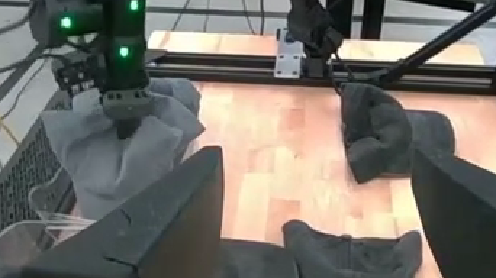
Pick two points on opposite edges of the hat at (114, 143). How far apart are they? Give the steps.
Physical size: about 20.4 cm
Edges: (65, 168), (199, 101)
Apparent size = sqrt((199 - 65)^2 + (168 - 101)^2) = 150 px
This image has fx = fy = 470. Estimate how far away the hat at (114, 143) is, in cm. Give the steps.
Depth = focal length * physical size / apparent size = 470 * 20.4 / 150 = 63.9 cm
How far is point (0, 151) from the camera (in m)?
2.034
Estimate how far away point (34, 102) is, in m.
2.282
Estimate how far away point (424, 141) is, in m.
0.783
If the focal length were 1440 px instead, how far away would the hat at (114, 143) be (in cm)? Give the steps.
Depth = focal length * physical size / apparent size = 1440 * 20.4 / 150 = 195.8 cm
